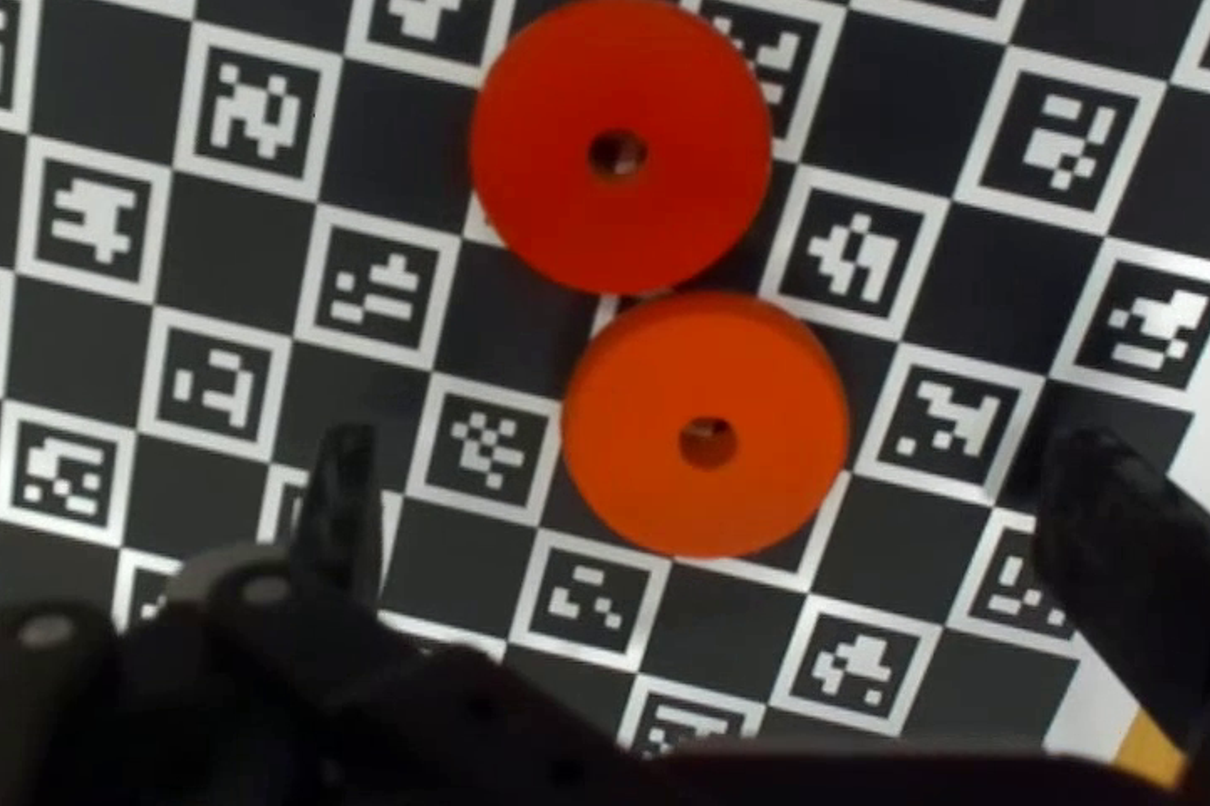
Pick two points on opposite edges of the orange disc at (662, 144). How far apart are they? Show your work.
Actual span ≈ 3.6 cm
Endpoints: (471, 144), (771, 144)
Apparent span = 771 − 471 = 300 px
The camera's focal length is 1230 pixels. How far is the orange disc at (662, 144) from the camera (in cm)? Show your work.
Distance = focal length × actual span / apparent span = 1230 × 3.6 / 300 = 14.8 cm
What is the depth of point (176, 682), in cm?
11.0
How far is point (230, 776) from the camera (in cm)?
11.5
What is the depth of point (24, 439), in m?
0.18
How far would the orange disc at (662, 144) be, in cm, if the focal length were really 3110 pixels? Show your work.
Distance = focal length × actual span / apparent span = 3110 × 3.6 / 300 = 37.3 cm
